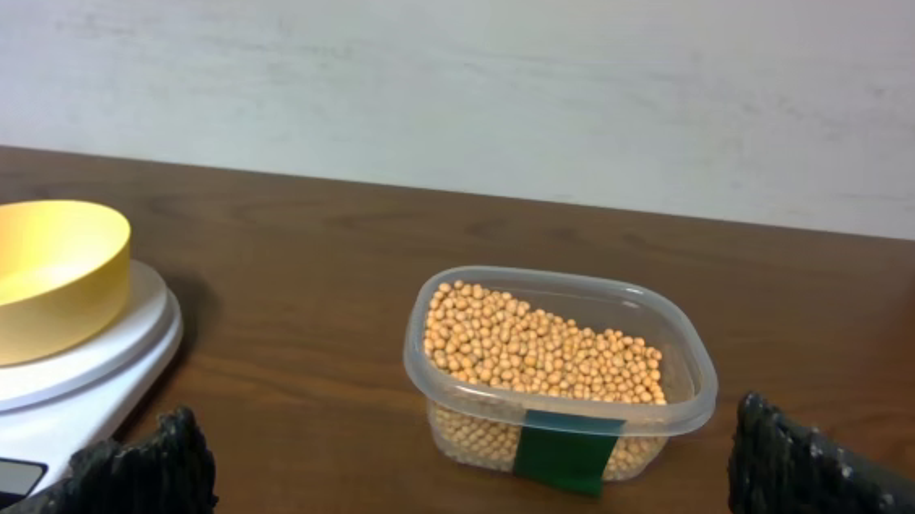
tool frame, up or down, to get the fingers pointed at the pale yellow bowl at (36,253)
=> down
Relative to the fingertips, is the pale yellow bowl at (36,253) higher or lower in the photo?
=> higher
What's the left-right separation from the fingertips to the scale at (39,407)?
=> 21.9 cm to the left
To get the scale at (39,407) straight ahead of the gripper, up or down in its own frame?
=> down
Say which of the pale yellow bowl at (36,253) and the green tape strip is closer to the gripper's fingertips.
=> the green tape strip
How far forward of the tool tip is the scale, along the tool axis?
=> 14.4 cm
